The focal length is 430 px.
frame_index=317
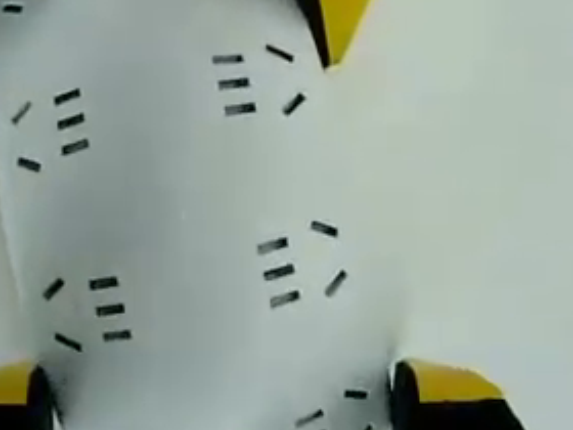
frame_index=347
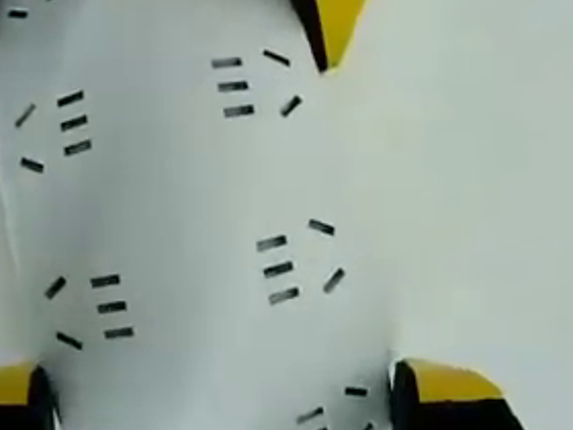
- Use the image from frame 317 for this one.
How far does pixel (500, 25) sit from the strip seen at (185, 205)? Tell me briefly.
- About 143 mm apart.
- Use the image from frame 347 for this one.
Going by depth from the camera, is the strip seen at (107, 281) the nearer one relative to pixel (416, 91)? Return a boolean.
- true
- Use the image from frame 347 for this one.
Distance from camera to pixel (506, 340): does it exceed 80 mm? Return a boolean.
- true
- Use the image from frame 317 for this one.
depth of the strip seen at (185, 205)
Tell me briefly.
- 98 mm, roughly.
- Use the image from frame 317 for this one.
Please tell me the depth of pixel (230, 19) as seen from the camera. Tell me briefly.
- Approximately 104 mm.
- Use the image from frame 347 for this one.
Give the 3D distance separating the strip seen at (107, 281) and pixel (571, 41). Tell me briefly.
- Straight line: 220 mm.
